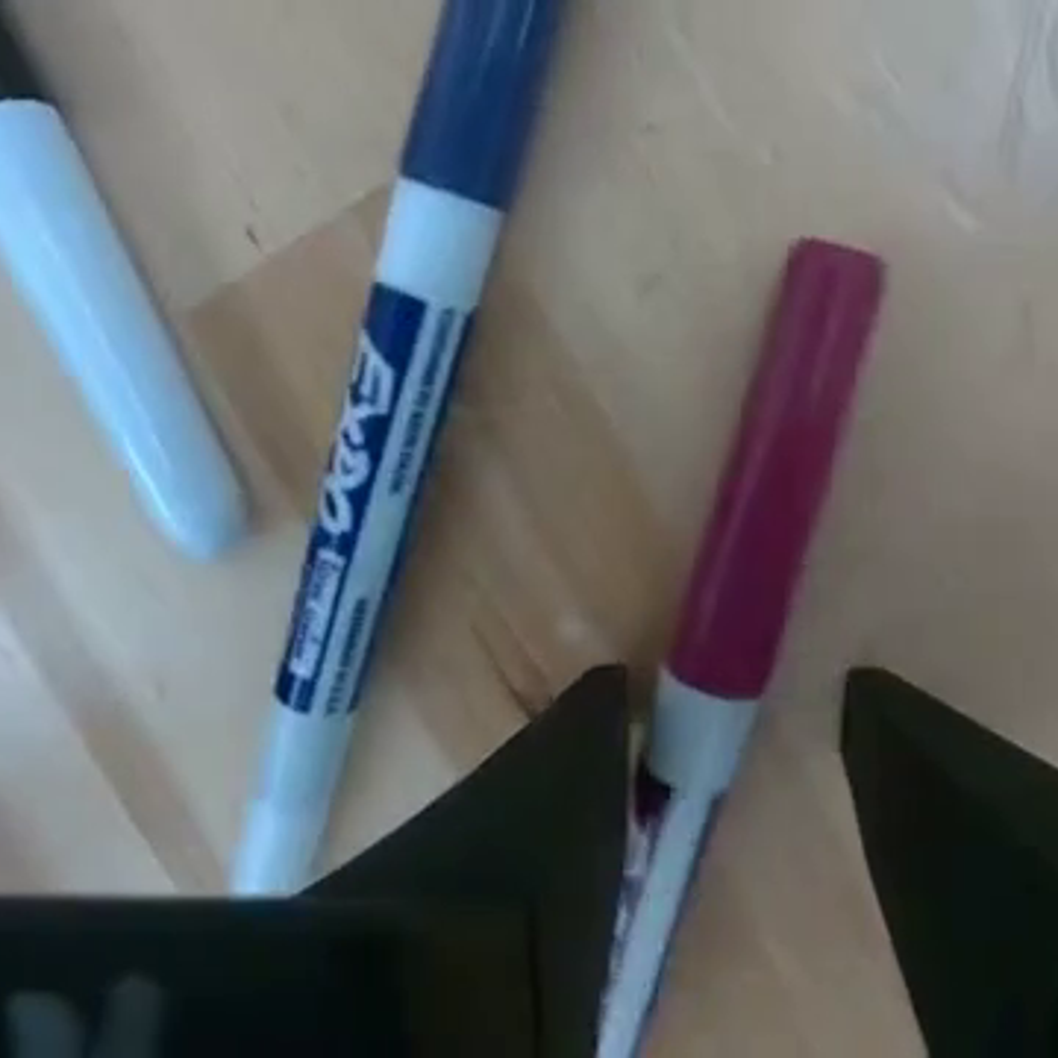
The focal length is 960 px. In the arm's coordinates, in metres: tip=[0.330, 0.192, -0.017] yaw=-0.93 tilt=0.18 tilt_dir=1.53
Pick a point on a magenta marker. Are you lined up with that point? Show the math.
Magenta marker: pixel (742, 530)
Spot straight below the gripper: (740, 693)
Gap right in the picture ≈ 0.001 m
Gap up in the picture ≈ 0.023 m
Picture right, in the arm's axes = (cos(yaw), sin(yaw)) = (cos(-0.93), sin(-0.93)) = (0.598, -0.802)
Picture up, in the arm's axes = (-sin(yaw), cos(yaw)) = (0.802, 0.598)
Move = gap right × picture right + gap up × picture up = 0.001 × (0.598, -0.802) + 0.023 × (0.802, 0.598) = (0.019, 0.013) m
Goal = tip + move = (0.330, 0.192) + (0.019, 0.013) = (0.349, 0.205) m
Distance to move = √(0.019² + 0.013²) = 0.023 m
Lined up (within 0.02 m)? 0.023 ≥ 0.02, so no
